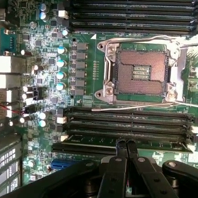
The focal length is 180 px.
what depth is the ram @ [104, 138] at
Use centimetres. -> 20.4 centimetres
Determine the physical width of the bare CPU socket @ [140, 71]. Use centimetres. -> 5.7 centimetres
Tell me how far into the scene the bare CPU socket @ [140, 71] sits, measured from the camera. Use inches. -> 7.9 inches
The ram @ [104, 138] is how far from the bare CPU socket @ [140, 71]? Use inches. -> 3.4 inches
